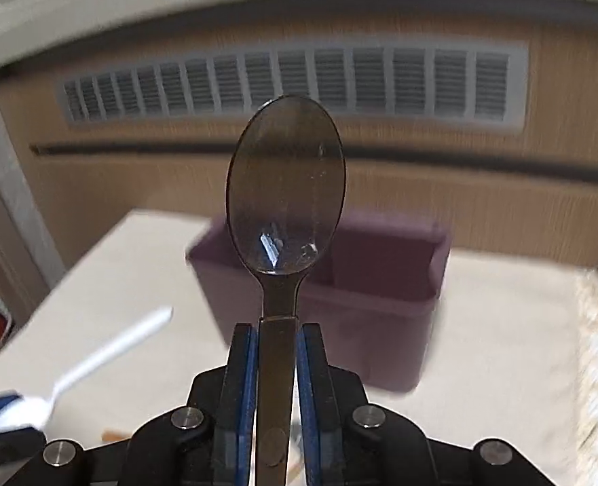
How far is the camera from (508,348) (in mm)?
325

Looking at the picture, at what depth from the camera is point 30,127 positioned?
0.58 m

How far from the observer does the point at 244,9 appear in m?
0.36

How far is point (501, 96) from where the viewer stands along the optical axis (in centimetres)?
32.8

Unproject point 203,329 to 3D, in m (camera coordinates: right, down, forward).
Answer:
(-0.092, 0.085, 0.395)

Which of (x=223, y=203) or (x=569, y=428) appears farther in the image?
(x=223, y=203)

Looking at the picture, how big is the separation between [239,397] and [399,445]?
35 mm

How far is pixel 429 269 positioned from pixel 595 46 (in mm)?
249

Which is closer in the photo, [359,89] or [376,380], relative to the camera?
[376,380]

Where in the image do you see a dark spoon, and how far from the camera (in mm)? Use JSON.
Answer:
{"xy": [282, 203], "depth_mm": 109}

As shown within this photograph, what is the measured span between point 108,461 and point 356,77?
0.37 metres

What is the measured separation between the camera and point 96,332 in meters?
0.40

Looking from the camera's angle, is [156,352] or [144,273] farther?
[144,273]

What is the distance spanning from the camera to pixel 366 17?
331mm

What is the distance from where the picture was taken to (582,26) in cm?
25.9

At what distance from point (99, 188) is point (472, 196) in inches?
20.90

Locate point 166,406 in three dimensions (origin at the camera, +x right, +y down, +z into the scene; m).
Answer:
(-0.111, 0.141, 0.325)

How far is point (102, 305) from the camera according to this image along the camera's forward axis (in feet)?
1.43
